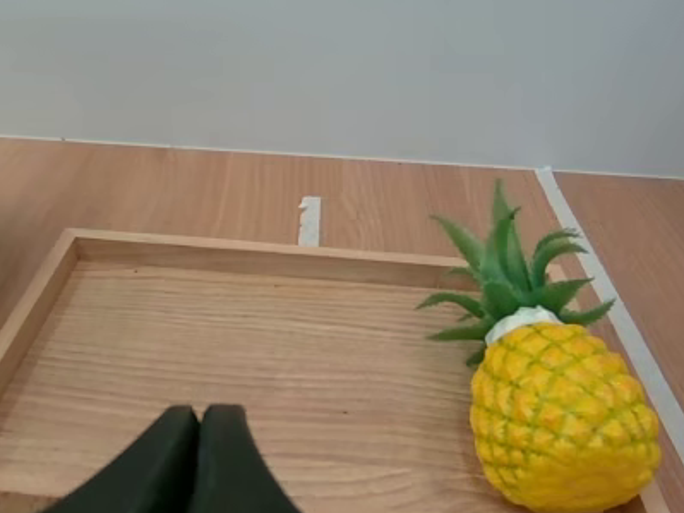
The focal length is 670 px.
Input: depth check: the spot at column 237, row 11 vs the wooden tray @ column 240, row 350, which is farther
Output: the spot at column 237, row 11
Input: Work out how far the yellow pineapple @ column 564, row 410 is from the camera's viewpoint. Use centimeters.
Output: about 21.8 cm
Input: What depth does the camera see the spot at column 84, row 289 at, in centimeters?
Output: about 32.7 cm
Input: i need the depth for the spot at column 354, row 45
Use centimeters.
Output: about 43.6 cm
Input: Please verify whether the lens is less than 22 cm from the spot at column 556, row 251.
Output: no
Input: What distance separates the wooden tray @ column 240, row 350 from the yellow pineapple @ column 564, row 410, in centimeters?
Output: about 14.4 cm
